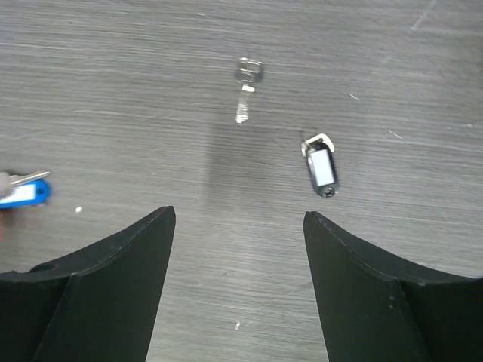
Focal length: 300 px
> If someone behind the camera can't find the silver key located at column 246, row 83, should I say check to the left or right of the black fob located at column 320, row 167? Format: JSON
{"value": "left"}
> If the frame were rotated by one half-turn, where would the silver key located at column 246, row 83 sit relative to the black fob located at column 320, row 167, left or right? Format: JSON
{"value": "right"}
